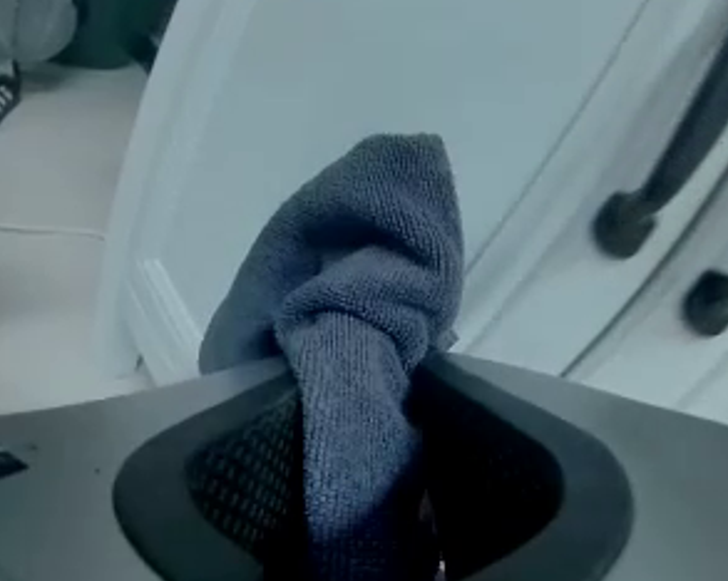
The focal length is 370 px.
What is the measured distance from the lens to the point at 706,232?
0.301 ft

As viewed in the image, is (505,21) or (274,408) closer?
(274,408)

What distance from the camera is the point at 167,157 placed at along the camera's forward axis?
0.26 m

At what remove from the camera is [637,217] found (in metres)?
0.10

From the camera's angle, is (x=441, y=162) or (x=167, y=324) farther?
(x=167, y=324)

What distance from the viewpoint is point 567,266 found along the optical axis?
0.12 meters

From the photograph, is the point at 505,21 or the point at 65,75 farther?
the point at 65,75

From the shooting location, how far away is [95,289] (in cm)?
53.6

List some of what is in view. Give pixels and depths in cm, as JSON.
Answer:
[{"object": "cloth", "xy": [373, 239], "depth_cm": 10.3}]

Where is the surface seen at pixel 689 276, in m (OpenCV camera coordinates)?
(0.102, 0.003, 0.099)

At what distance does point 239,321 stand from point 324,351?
0.130ft

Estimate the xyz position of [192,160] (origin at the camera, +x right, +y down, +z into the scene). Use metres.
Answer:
(-0.124, -0.086, 0.244)

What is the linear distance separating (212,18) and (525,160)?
23.3cm

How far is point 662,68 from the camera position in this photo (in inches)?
3.34

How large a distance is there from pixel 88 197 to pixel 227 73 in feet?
2.05

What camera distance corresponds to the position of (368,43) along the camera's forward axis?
144mm

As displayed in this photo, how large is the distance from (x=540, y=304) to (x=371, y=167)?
8.1cm

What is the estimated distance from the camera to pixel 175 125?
0.25 m
